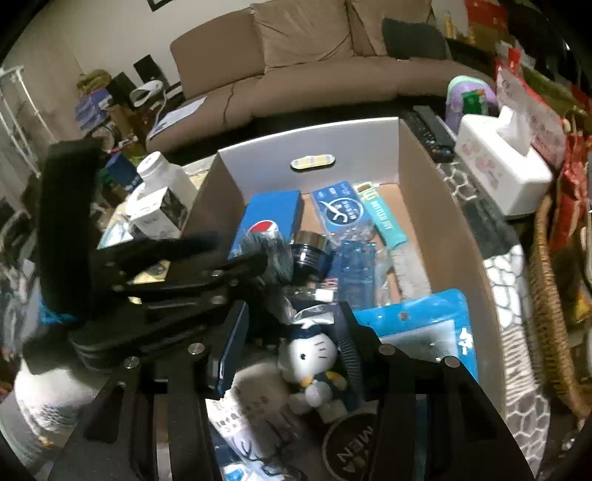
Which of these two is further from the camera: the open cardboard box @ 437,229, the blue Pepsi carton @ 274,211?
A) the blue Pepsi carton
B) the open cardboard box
A

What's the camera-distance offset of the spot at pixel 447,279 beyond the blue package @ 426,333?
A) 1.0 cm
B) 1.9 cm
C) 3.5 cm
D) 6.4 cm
C

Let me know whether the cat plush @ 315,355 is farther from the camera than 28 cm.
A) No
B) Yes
A

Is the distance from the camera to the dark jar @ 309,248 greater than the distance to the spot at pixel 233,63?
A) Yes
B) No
B

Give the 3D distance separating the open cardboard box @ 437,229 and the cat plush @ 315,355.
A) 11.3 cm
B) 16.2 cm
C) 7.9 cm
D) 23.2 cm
B

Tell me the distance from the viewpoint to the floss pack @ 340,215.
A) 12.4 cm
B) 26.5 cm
B

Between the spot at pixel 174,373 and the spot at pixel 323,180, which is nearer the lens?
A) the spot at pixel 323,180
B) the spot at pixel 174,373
B

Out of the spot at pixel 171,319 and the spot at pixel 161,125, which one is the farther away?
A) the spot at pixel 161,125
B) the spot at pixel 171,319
A

